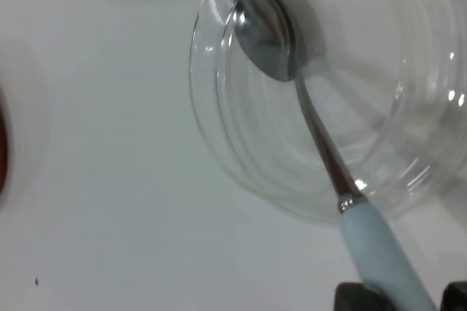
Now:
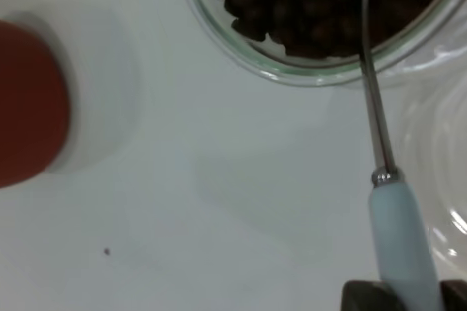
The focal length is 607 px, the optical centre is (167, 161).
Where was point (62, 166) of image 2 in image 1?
[5, 206]
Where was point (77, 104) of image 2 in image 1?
[12, 141]
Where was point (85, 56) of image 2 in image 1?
[14, 94]
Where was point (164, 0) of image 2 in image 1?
[59, 24]
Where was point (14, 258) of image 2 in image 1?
out of view
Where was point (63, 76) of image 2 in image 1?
[2, 117]
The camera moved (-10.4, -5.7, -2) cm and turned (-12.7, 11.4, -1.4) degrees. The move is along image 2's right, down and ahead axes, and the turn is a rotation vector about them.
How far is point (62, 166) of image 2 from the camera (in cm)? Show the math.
In image 1: (5, 206)
Lens distortion: small
Without the rotation = (5, 206) rotated by (12.7, -11.4, 1.4) degrees = (-136, 63)
Parallax in x = -136 - 62 = -198 px
Pixels from centre = -136 - 167 = -303 px
Depth = (focal length * move right - pixels from centre * move ahead) / parallax = (607 * (-10.4) - (-303) * (-2)) / (-198) = (-6312.8 - 606) / (-198) = -6918.8 / (-198) = 34.9 cm
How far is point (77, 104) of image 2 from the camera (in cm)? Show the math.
In image 1: (12, 141)
Lens distortion: small
Without the rotation = (12, 141) rotated by (12.7, -11.4, 1.4) degrees = (-132, -10)
Parallax in x = -132 - 77 = -209 px
Pixels from centre = -132 - 167 = -299 px
Depth = (focal length * move right - pixels from centre * move ahead) / parallax = (607 * (-10.4) - (-299) * (-2)) / (-209) = (-6312.8 - 598) / (-209) = -6910.8 / (-209) = 33.1 cm
